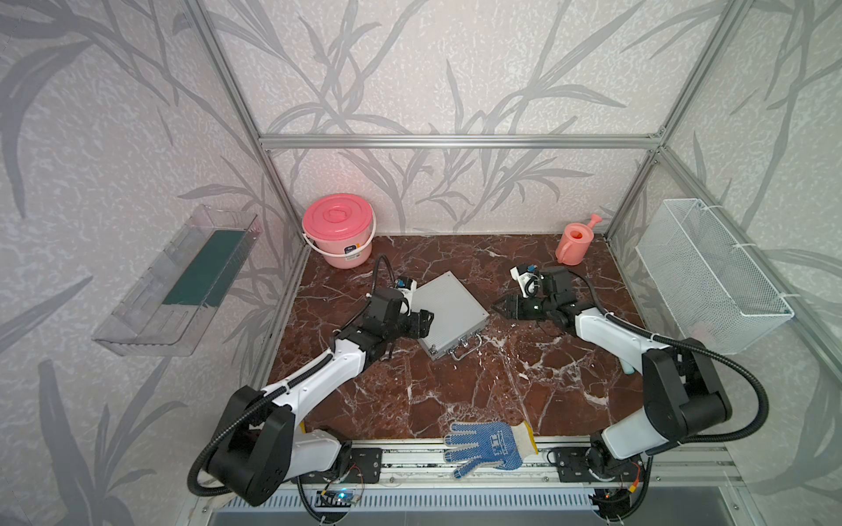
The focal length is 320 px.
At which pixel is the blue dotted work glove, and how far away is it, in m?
(496, 445), 0.777 m
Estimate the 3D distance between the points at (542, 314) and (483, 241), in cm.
49.6
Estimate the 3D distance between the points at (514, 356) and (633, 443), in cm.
37.8
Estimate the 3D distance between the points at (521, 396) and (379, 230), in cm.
77.8
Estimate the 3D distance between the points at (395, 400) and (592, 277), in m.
0.759
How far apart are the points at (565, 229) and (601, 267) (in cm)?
20.2
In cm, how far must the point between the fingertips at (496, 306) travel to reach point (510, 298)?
9.2
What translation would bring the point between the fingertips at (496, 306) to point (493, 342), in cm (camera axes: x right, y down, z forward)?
0.2, 11.6, 6.0
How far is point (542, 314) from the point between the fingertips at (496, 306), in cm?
15.3
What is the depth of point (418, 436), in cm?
79.5
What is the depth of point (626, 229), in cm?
118.6
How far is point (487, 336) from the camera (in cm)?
96.9
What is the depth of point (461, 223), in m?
1.244
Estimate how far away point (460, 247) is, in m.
1.201
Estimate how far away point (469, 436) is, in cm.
78.4
